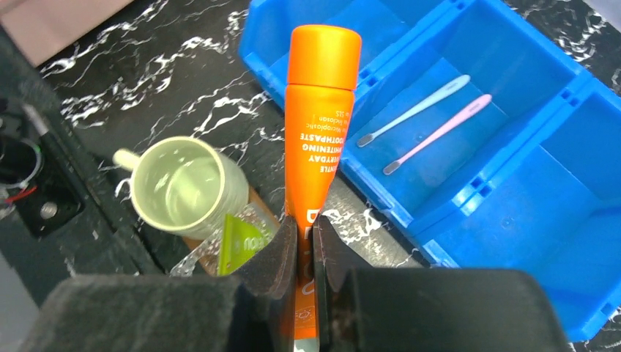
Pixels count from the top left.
What's the camera depth reading for the orange tube at 320,125?
Options: 120 millimetres | 196 millimetres
120 millimetres
What's the camera depth reading for the surface at 326,94?
Options: 117 millimetres | 193 millimetres
117 millimetres
What's the camera depth reading for the surface at 165,152?
Options: 178 millimetres | 591 millimetres | 1077 millimetres | 324 millimetres
324 millimetres
What's the camera depth reading for the lime-green tube at 238,242?
Options: 617 millimetres | 241 millimetres | 150 millimetres | 385 millimetres
241 millimetres
What's the camera depth reading for the surface at 390,202?
Options: 177 millimetres | 45 millimetres | 89 millimetres | 352 millimetres
352 millimetres
What's the camera depth reading for the surface at 158,232?
Options: 404 millimetres | 135 millimetres | 234 millimetres | 78 millimetres
404 millimetres
Which has the larger depth value, the surface at 22,39 or the surface at 597,300?
Options: the surface at 22,39 | the surface at 597,300
the surface at 22,39
What's the camera's distance to the surface at 143,243?
Options: 665 millimetres | 401 millimetres | 242 millimetres | 146 millimetres
401 millimetres
